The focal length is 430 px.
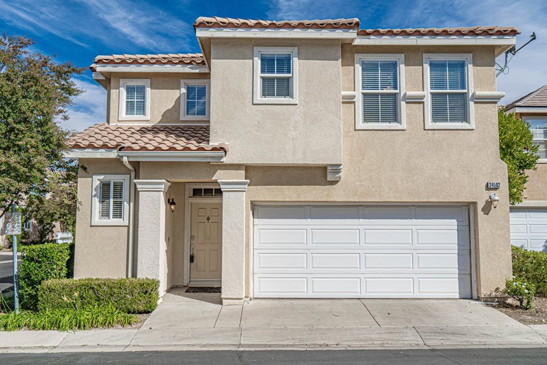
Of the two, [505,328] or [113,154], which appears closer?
[505,328]

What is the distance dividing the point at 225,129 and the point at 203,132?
1.11 meters

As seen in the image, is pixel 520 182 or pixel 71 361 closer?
pixel 71 361

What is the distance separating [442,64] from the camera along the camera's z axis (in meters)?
10.0

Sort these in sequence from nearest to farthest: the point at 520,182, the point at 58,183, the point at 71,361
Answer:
the point at 71,361
the point at 58,183
the point at 520,182

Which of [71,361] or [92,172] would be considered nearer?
[71,361]

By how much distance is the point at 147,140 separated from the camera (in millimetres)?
9723

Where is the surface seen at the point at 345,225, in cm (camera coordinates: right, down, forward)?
(168, 100, 1001)

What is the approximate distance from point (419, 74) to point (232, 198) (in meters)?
5.13

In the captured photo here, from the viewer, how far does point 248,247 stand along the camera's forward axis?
974 cm

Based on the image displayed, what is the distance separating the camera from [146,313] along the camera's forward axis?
8795mm

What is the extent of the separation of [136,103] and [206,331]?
673 cm

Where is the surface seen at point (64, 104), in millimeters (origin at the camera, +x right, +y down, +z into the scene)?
(-4592, -1717, 9449)

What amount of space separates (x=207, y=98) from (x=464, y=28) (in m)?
6.43

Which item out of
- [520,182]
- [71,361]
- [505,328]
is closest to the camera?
[71,361]

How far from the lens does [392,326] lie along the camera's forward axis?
7957 millimetres

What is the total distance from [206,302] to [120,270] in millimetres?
2027

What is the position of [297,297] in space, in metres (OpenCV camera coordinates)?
(0.54, 2.66, 9.86)

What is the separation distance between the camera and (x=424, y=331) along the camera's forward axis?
7.73 metres

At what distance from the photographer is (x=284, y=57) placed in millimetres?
9669

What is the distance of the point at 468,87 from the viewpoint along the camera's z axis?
987 cm

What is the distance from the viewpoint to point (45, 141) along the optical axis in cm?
888

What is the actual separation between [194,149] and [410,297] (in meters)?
5.90
